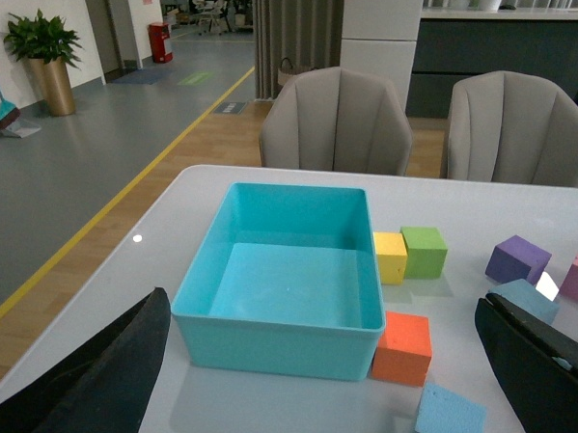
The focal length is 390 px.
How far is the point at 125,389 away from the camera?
0.255 ft

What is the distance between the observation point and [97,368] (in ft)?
0.226

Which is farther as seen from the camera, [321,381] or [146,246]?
[146,246]

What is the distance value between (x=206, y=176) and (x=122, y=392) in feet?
2.997

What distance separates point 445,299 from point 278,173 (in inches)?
21.41

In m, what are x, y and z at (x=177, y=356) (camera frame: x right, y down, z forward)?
(-0.143, 0.179, 0.486)

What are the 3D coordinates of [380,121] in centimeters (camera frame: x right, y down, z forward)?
(23.8, -24.6, 100.7)

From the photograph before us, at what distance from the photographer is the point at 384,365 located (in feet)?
1.435

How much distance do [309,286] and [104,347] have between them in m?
0.527

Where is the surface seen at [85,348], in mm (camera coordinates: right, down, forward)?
(-40, 26, 75)

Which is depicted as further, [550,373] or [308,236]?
[308,236]

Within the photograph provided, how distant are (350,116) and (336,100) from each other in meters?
0.056

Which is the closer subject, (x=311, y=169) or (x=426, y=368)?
(x=426, y=368)

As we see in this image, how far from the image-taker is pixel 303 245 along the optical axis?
2.246 ft

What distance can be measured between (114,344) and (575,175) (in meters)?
1.215

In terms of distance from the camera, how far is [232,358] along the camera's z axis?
0.447 metres

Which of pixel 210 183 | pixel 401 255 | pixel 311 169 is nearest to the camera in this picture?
pixel 401 255

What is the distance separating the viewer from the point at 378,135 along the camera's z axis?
1.019 m

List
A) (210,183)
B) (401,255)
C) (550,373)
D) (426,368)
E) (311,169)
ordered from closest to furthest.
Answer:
1. (550,373)
2. (426,368)
3. (401,255)
4. (210,183)
5. (311,169)

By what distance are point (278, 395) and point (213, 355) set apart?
89 mm

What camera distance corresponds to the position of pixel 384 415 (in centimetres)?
42.0

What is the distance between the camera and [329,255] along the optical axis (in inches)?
26.00

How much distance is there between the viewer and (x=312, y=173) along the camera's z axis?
0.987 metres
